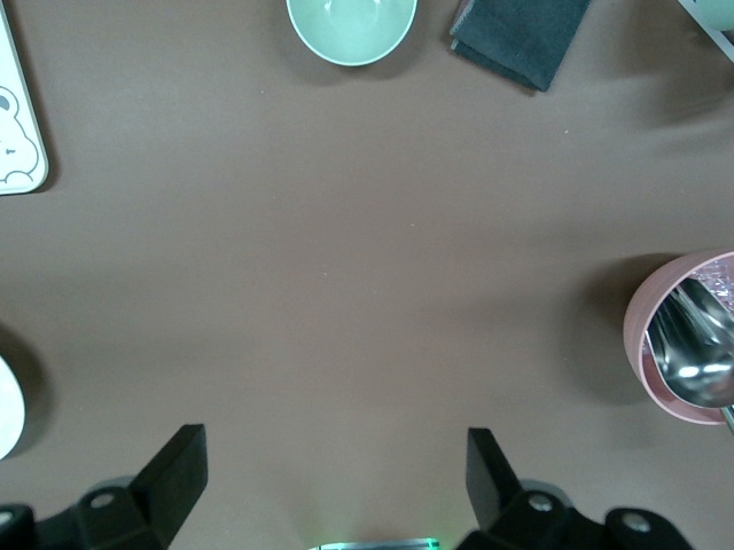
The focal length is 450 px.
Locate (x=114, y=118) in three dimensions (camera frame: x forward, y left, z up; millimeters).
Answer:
(481, 280, 173)

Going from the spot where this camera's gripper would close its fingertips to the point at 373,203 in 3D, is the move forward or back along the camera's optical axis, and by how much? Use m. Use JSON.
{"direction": "forward", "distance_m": 0.344}

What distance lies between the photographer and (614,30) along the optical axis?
460 millimetres

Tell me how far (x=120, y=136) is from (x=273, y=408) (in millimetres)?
371

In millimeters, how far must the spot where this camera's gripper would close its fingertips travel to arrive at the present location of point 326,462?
479

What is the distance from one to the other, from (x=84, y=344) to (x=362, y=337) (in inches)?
13.78

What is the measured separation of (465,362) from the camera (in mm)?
562

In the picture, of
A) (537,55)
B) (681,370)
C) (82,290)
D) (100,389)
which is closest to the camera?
(537,55)

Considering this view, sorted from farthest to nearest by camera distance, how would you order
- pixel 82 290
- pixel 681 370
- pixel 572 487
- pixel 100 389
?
1. pixel 572 487
2. pixel 100 389
3. pixel 82 290
4. pixel 681 370

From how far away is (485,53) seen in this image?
0.452 metres

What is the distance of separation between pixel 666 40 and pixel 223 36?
466 mm

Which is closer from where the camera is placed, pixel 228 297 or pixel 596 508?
pixel 228 297

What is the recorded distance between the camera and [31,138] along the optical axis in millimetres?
477

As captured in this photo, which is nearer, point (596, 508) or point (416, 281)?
point (416, 281)

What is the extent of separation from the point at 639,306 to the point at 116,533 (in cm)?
54.1

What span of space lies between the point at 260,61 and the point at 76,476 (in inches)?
23.46

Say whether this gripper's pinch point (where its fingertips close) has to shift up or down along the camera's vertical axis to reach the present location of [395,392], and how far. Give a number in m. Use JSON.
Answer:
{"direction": "down", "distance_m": 0.089}

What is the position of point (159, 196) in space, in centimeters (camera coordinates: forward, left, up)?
(50.4, 24.0, 9.2)

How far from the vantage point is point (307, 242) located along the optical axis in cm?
51.9

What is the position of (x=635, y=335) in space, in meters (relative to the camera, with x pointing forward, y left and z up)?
(0.485, -0.293, -0.064)

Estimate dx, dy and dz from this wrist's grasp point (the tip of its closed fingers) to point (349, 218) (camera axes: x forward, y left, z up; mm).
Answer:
(348, 13, 127)

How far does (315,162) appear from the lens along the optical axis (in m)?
0.495

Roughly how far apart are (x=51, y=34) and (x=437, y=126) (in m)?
0.416

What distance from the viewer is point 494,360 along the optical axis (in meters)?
0.561

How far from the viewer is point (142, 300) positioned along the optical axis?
53.7 centimetres

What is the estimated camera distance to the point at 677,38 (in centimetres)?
46.3
